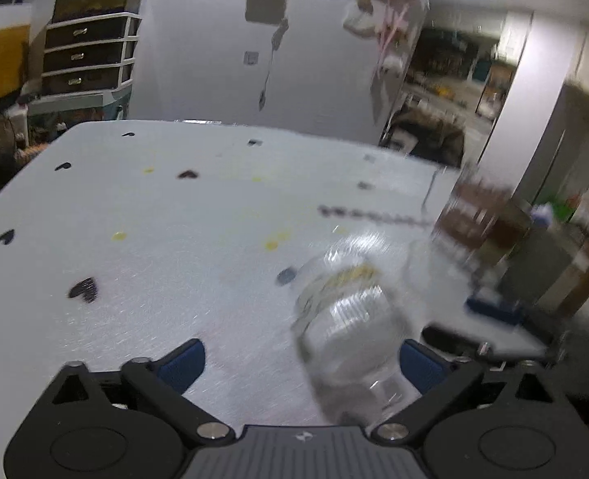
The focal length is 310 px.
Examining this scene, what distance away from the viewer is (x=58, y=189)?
1.062 feet

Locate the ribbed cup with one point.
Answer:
[346,320]

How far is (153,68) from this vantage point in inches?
38.90

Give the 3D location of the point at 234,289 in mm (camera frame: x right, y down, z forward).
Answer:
(-53, 43, 263)

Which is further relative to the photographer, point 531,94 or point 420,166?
point 531,94

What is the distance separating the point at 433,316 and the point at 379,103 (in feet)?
3.99

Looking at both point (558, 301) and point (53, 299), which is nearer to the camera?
point (53, 299)

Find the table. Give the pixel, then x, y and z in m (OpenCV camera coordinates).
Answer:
(161,258), at (-0.127, 0.016, 0.271)

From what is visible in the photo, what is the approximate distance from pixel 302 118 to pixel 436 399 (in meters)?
1.32

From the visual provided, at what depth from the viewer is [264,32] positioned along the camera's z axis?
1.00 m

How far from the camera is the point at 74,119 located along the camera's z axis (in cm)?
75.9

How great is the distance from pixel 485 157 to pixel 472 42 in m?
1.47

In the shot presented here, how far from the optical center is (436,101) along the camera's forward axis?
2410 millimetres

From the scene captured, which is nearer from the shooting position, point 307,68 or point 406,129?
point 307,68

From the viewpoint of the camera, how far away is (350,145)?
70.3cm

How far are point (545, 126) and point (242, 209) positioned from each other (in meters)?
1.99

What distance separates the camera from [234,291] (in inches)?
10.25

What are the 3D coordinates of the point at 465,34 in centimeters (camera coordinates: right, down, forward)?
(155.9, -199.2, 204.7)

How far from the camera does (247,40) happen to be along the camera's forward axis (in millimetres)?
1008
